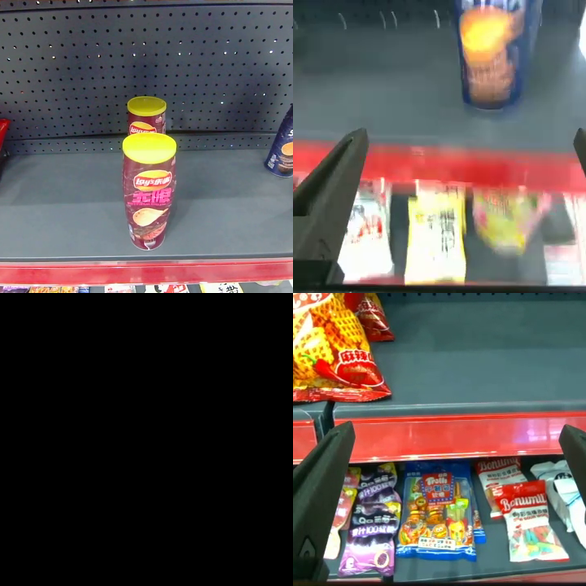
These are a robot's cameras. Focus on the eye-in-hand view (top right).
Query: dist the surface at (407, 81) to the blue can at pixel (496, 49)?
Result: They're about 0.159 meters apart.
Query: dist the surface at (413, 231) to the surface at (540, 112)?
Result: They're about 0.480 meters apart.
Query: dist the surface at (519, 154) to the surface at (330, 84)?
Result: They're about 0.269 meters apart.
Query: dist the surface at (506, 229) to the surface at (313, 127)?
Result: They're about 0.461 meters apart.
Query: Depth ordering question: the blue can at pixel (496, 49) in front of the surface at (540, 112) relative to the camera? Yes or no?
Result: yes
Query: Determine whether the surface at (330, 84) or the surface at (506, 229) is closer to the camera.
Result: The surface at (330, 84) sits closer.
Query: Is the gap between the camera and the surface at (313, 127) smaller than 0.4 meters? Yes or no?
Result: yes
